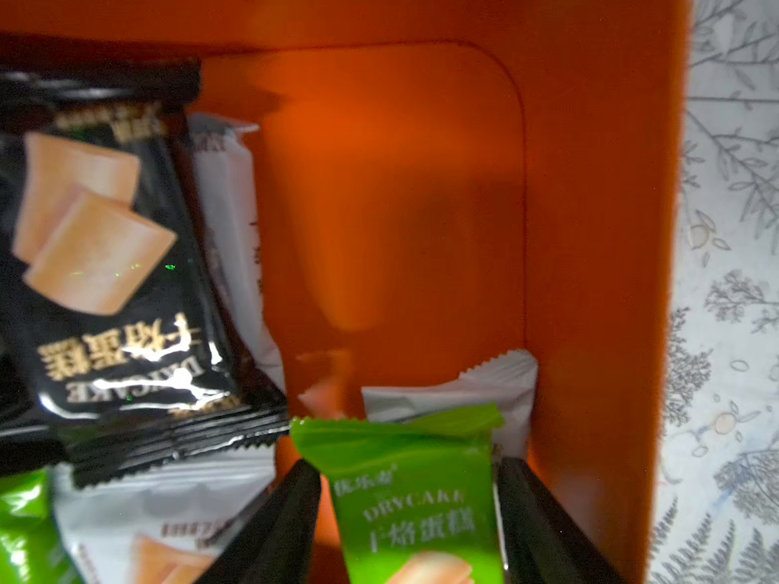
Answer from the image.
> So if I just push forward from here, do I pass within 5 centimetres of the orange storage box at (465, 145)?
no
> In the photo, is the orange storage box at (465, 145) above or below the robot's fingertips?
above
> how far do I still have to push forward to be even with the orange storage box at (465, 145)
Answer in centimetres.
4.4 centimetres
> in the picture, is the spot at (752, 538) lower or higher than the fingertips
lower
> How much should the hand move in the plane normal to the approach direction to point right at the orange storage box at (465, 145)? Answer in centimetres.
right 1.6 centimetres and up 7.9 centimetres
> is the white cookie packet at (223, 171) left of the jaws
yes
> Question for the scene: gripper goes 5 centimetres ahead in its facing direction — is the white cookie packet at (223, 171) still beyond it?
no
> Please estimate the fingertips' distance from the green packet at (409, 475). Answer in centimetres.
1.3 centimetres
